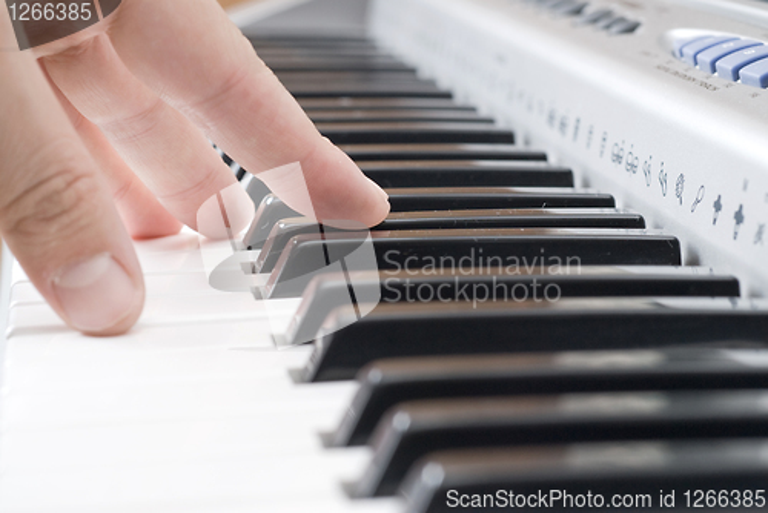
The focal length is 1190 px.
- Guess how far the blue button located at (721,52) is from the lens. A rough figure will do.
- It's 23 cm away.
